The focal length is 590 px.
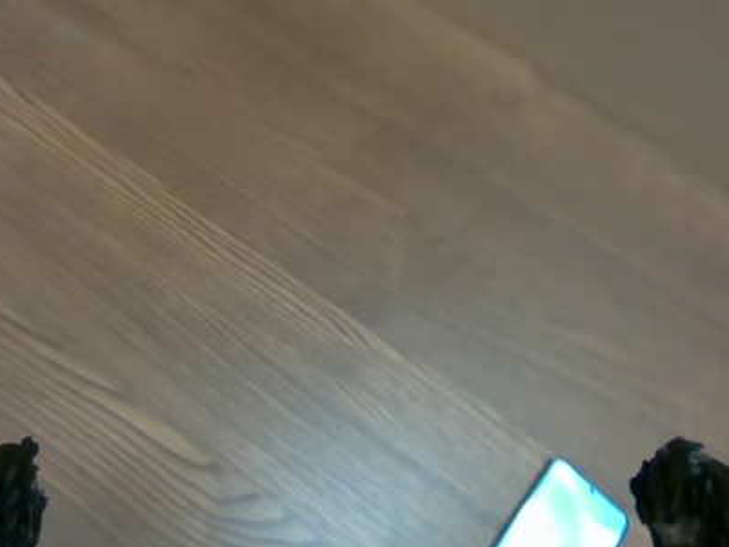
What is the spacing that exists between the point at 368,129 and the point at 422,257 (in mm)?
145

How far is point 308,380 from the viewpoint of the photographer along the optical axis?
48.5cm

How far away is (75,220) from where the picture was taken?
49.4cm

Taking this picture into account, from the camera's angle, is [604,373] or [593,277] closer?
[604,373]

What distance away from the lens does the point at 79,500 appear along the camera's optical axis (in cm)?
41.4

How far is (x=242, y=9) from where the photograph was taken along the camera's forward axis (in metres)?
0.62

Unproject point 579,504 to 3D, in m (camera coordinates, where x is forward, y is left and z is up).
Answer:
(0.493, -0.174, -0.188)

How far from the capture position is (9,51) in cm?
54.4

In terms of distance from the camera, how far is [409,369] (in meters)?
0.51

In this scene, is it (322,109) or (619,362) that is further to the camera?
(322,109)

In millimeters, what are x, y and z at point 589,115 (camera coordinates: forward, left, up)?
(666, -247, 174)

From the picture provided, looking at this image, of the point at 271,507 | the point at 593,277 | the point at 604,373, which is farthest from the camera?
the point at 593,277

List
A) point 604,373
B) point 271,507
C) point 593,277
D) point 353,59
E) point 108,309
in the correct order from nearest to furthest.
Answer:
point 271,507 < point 108,309 < point 604,373 < point 593,277 < point 353,59

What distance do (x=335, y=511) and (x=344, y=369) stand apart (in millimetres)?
111

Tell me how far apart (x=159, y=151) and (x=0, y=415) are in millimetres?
260

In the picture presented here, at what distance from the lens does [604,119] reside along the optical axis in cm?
66.9

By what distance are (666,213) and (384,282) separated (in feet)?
1.05

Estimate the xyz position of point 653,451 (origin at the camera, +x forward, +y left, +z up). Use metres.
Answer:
(0.527, -0.249, -0.154)

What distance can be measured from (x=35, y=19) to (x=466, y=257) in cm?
48.7

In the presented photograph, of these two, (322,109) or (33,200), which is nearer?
(33,200)

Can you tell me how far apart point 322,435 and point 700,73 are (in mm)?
499

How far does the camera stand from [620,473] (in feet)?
1.68

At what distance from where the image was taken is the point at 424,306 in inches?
20.98
